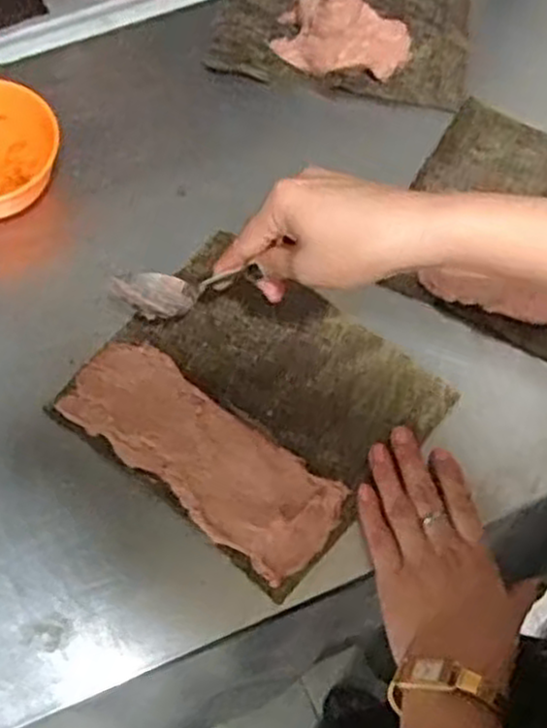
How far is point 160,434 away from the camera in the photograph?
19.24 inches

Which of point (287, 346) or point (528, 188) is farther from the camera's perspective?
point (528, 188)

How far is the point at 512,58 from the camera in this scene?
692 mm

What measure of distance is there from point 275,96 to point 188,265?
6.66 inches

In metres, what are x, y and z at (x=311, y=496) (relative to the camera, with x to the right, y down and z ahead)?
(0.023, 0.082, 0.477)

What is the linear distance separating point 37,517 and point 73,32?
1.366 feet

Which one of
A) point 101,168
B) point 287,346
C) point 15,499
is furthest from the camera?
point 101,168

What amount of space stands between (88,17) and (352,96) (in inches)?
8.91

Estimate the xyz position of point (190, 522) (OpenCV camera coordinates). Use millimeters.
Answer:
(-51, 99, 476)

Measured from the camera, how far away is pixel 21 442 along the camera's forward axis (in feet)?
1.60

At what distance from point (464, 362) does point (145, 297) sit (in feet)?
0.72

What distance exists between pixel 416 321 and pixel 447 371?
0.141 ft

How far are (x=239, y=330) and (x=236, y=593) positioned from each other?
0.18 metres

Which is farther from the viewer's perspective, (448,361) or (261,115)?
(261,115)

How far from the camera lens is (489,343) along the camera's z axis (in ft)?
1.86

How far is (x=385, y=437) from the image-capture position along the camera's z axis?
51.6cm

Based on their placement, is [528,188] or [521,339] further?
[528,188]

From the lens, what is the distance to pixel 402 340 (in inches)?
21.94

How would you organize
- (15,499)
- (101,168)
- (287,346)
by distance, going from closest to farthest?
(15,499) → (287,346) → (101,168)

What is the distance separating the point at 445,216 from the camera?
40.6 cm

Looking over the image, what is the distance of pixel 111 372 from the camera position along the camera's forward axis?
1.661 ft

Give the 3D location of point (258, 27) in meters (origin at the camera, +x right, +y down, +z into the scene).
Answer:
(-0.016, -0.267, 0.682)

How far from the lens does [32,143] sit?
584 millimetres
